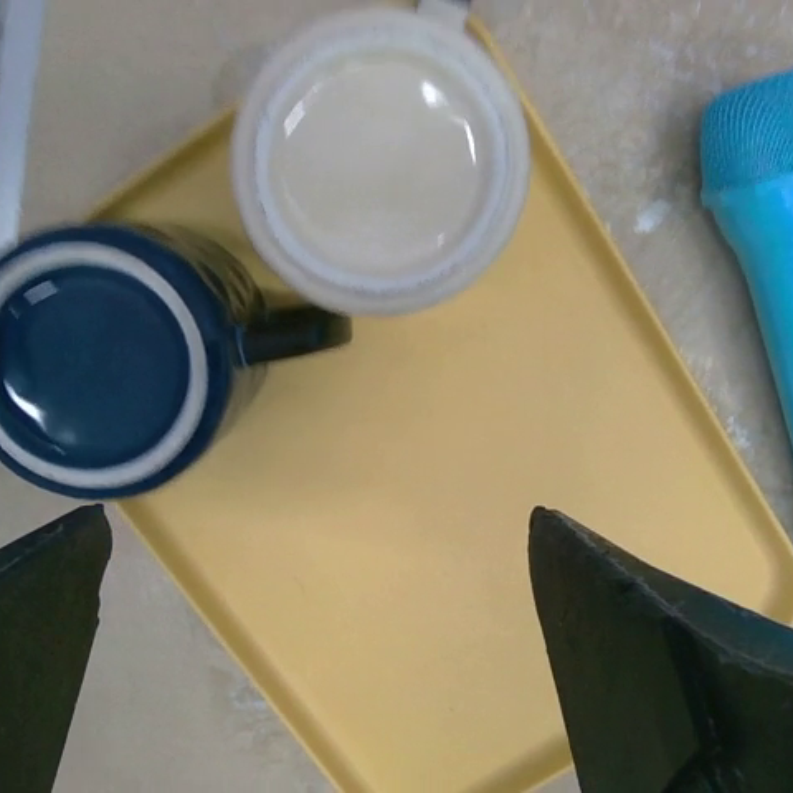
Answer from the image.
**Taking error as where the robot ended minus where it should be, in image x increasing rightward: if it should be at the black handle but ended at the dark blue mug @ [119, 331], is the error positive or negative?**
negative

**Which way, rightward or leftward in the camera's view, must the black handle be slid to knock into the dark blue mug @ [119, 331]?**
leftward

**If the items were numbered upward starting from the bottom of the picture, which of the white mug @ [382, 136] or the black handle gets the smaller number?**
the black handle

